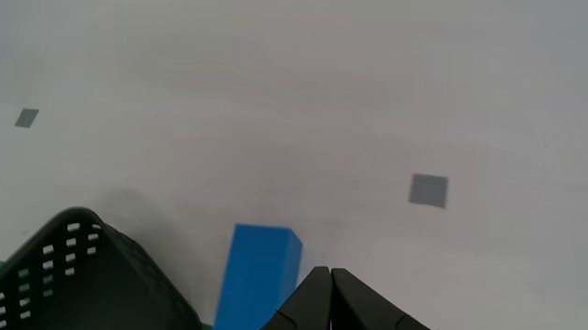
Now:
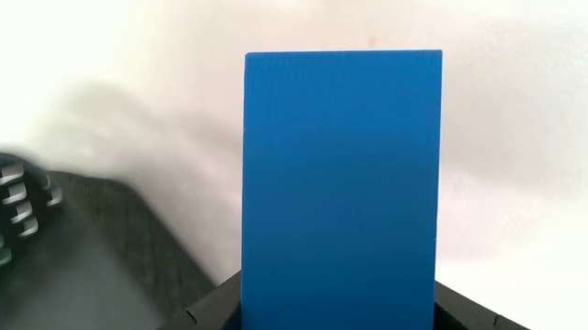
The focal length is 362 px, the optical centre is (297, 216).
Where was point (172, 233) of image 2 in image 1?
[159, 271]
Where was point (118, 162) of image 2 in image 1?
[132, 232]
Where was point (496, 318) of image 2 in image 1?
on the gripper
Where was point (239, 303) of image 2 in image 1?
on the gripper
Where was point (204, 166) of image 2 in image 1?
[183, 231]
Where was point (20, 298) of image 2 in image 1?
[51, 321]
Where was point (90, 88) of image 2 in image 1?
[123, 193]
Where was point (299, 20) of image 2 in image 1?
[240, 154]
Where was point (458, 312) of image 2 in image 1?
on the gripper
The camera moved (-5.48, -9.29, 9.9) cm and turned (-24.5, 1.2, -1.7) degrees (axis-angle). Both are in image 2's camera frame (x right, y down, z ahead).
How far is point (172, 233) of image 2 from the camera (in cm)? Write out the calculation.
Match in image 1: (159, 271)
Lens distortion: small
Corrected for the turn = (159, 271) rotated by (24.5, -1.2, 1.7) degrees = (147, 108)
Parallax in y = 108 - 233 = -125 px
Pixels from centre = 108 - 216 = -108 px
Depth = (focal length * move down - pixels from centre * move ahead) / parallax = (362 * (-9.29) - (-108) * 9.9) / (-125) = (-3362.98 - (-1069.2)) / (-125) = -2293.78 / (-125) = 18.4 cm
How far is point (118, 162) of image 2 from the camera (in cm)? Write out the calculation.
Match in image 1: (132, 232)
Lens distortion: small
Corrected for the turn = (132, 232) rotated by (24.5, -1.2, 1.7) degrees = (111, 64)
Parallax in y = 64 - 162 = -98 px
Pixels from centre = 64 - 216 = -152 px
Depth = (focal length * move down - pixels from centre * move ahead) / parallax = (362 * (-9.29) - (-152) * 9.9) / (-98) = (-3362.98 - (-1504.8)) / (-98) = -1858.18 / (-98) = 19.0 cm
